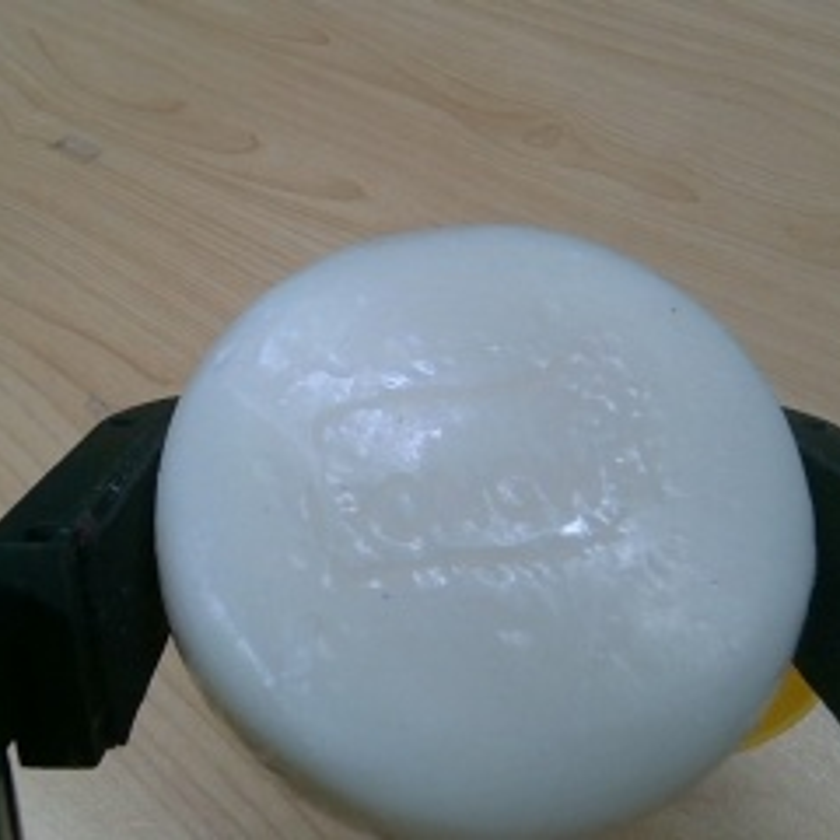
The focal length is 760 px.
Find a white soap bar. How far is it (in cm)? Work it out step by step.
Pixel: (484, 512)
Endpoints: (159, 531), (810, 531)
Span in pixels = 810 − 159 = 651 px
Physical span ≈ 6.3 cm
Depth = focal length × physical span ÷ span in pixels = 760 × 6.3 ÷ 651 = 7.4 cm
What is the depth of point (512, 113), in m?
0.280
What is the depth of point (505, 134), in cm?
27.5
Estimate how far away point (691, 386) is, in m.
0.076
